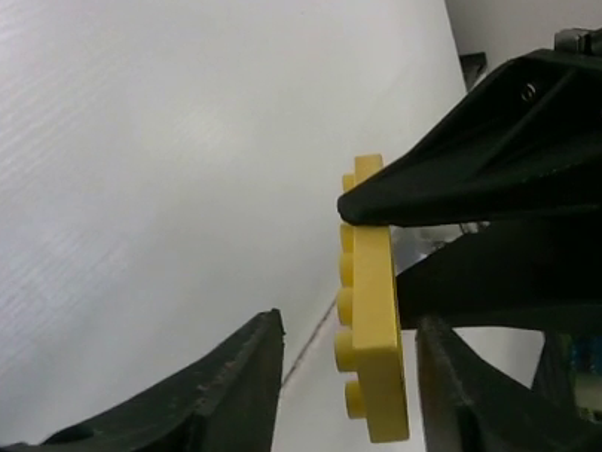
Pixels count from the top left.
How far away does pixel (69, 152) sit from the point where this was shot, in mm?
349 mm.
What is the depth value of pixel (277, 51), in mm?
494 mm.
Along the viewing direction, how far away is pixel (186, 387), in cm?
9.6 cm.
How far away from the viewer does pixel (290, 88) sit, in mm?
509 mm.
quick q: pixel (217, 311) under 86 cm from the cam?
Yes.
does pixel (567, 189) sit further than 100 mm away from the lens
Yes.
